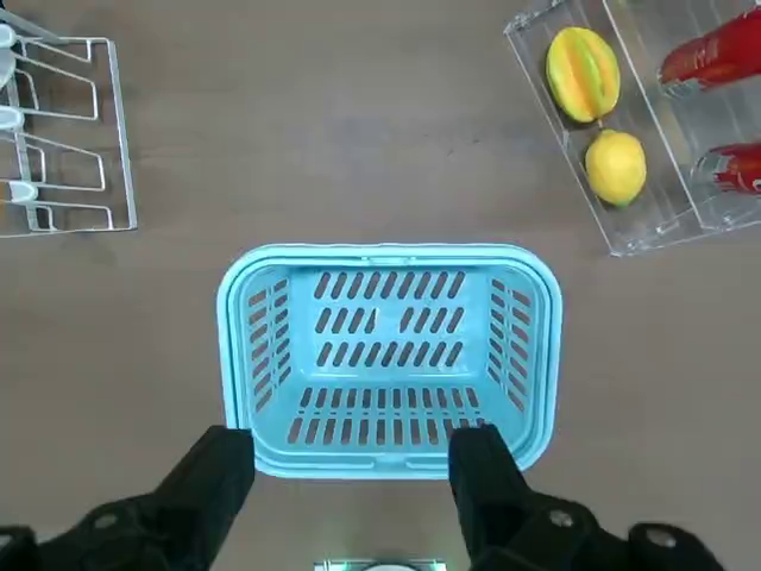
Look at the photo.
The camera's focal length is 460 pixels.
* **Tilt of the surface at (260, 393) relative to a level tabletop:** 87 deg
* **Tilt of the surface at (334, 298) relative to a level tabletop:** 1 deg
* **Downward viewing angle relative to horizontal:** 79 deg
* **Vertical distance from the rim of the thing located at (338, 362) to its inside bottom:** 17.9cm
